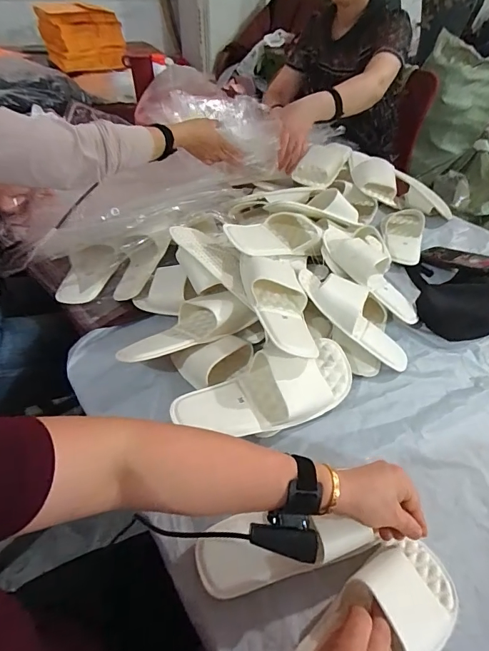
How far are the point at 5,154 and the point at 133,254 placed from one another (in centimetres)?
26.1

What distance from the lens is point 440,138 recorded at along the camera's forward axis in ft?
6.950

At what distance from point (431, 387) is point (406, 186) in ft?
1.996

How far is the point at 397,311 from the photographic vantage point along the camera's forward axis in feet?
2.277

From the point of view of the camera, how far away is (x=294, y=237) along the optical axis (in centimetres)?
82.0

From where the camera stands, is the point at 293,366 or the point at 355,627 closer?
the point at 355,627

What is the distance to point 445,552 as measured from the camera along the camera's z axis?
472 mm

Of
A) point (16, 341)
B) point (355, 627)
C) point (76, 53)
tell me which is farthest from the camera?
point (76, 53)

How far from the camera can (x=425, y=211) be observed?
3.208 feet

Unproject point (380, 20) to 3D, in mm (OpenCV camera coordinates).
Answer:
(375, -841, 1032)

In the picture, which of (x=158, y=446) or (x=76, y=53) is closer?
(x=158, y=446)

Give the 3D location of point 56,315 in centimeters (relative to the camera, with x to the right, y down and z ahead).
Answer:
(-37.7, -2.2, 85.3)

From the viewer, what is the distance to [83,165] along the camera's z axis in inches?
25.63

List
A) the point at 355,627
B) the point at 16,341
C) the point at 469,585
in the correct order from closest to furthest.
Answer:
the point at 355,627 → the point at 469,585 → the point at 16,341

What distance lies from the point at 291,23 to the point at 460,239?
1781 mm

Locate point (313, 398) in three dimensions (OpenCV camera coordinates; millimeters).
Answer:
(100, 104, 572)

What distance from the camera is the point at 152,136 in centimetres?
75.2

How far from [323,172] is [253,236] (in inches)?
12.39

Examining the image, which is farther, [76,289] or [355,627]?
[76,289]

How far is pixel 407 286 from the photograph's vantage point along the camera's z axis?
80.2 centimetres

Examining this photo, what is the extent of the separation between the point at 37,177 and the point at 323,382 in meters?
0.528

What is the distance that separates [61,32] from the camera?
1.700 metres

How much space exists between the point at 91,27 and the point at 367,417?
6.309 feet
